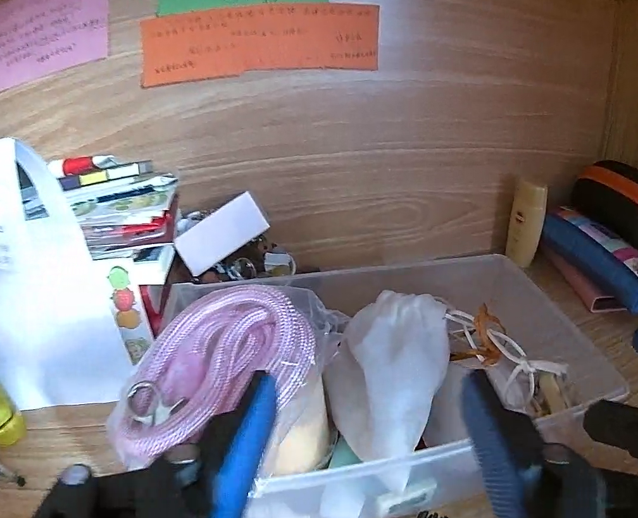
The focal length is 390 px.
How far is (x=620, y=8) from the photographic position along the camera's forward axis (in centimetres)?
29.7

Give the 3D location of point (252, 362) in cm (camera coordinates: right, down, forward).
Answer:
(-3.2, 4.7, 17.4)

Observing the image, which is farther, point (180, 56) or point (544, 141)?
point (544, 141)

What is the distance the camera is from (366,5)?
0.952 ft

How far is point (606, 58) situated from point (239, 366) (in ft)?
1.722

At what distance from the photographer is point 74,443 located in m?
0.227

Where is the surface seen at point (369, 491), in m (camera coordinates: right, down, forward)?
(0.020, 0.103, 0.150)

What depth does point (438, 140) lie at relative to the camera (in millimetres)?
368

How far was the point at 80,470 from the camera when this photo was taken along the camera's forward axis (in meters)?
0.067

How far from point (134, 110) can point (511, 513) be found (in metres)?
0.356

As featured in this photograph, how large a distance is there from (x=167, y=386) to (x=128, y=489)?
0.093 meters

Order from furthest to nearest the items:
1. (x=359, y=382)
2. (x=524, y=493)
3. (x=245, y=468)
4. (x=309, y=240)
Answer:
(x=309, y=240) > (x=359, y=382) > (x=245, y=468) > (x=524, y=493)

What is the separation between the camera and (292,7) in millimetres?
280

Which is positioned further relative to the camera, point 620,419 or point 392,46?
point 392,46

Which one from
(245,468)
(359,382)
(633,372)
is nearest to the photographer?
(245,468)

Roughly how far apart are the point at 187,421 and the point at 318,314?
90 millimetres

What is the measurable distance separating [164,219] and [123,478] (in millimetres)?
193

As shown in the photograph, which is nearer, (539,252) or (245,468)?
(245,468)

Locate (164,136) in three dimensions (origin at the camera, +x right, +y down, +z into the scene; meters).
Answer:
(-0.137, -0.107, 0.310)

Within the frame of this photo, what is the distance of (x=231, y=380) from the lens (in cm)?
16.3

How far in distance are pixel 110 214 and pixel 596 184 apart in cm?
46.7

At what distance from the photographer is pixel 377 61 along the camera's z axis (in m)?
0.319

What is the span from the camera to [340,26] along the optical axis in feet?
0.973
